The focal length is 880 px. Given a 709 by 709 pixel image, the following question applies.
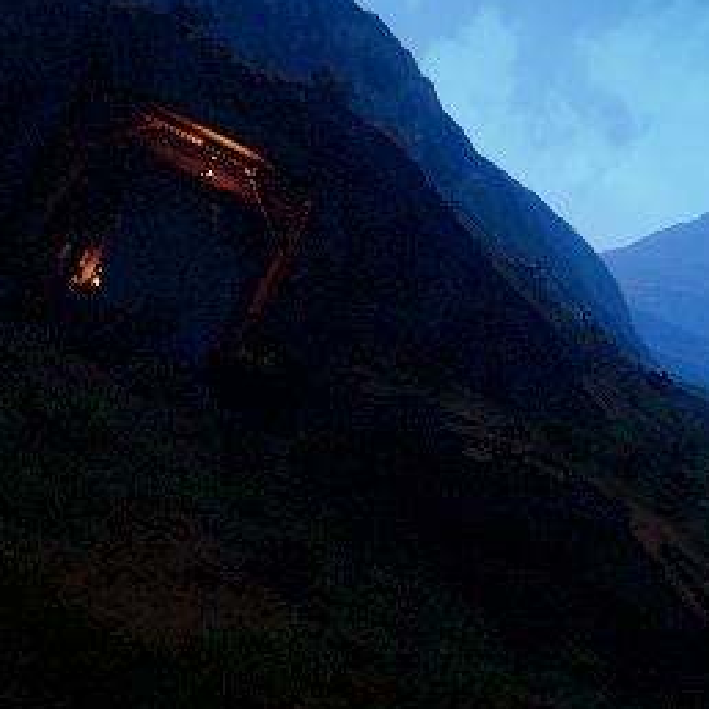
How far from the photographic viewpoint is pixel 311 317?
737 inches

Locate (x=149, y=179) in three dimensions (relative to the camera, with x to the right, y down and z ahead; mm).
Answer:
(-5487, -4581, 23268)

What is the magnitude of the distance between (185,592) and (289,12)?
1950 inches

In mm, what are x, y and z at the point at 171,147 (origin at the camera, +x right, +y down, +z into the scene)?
(-3944, -4354, 18794)

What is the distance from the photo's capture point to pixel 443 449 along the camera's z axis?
12.8 m

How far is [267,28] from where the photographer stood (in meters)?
48.4

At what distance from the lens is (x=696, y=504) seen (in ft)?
52.4

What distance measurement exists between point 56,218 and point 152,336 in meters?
5.29

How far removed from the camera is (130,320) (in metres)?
15.3

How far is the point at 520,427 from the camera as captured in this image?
14022 mm

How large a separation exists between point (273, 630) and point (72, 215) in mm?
15255

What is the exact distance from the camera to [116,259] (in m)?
30.5

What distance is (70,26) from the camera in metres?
20.3

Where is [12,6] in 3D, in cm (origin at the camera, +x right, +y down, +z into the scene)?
(-808, -815, 2049)

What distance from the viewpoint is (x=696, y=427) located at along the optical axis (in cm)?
2489
